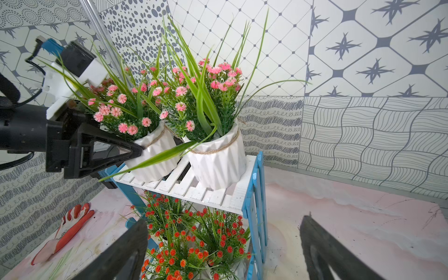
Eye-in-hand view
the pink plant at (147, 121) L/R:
Left
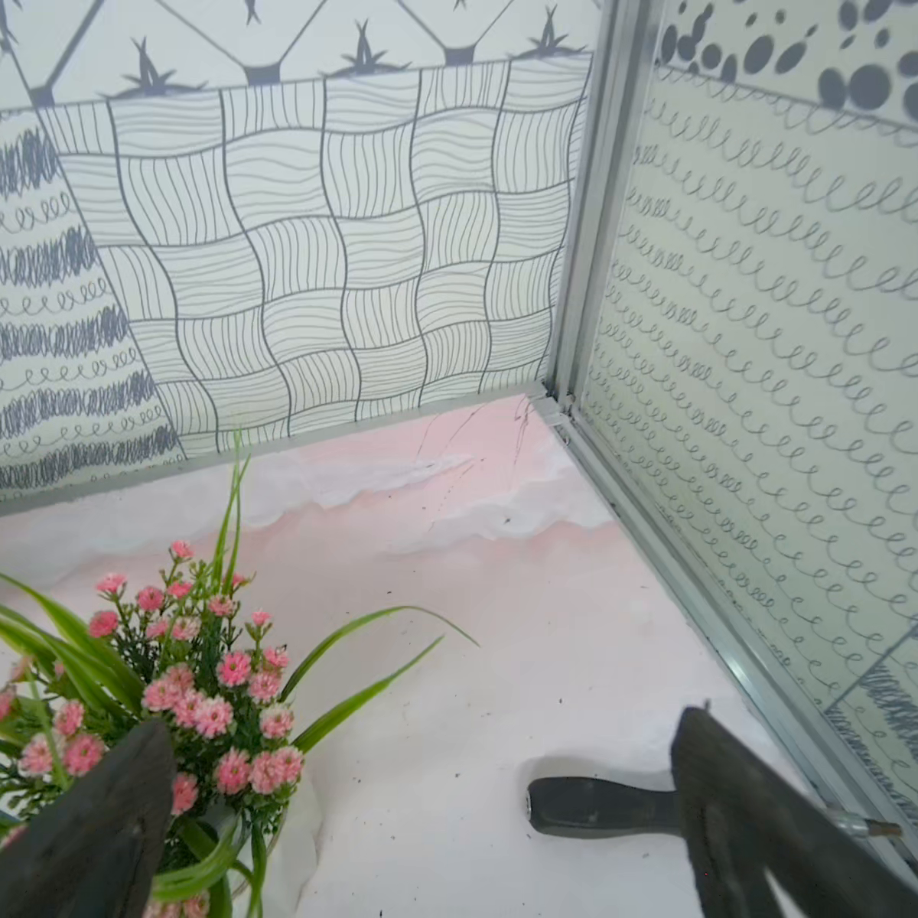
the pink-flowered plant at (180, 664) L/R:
Left
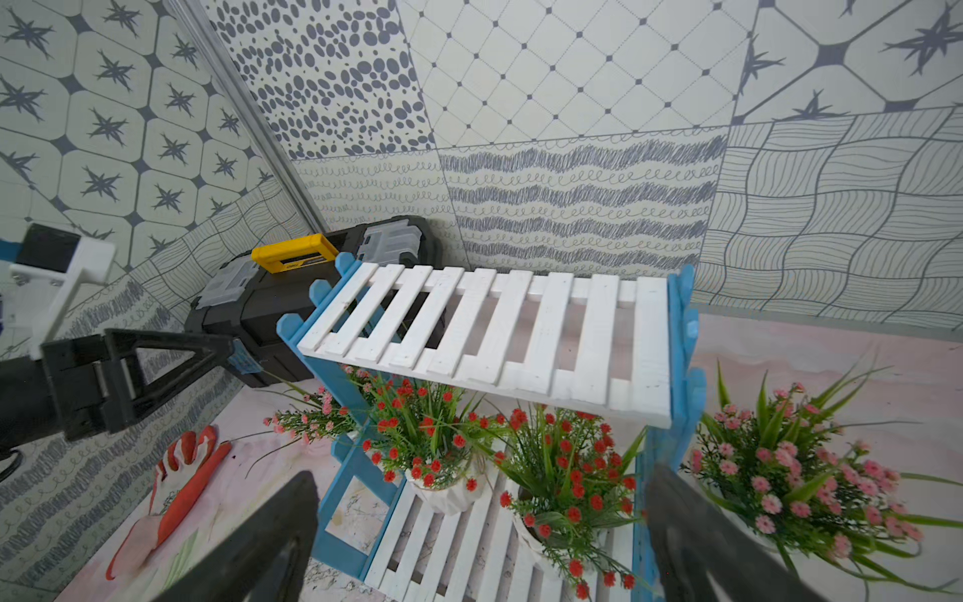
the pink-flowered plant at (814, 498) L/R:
Right
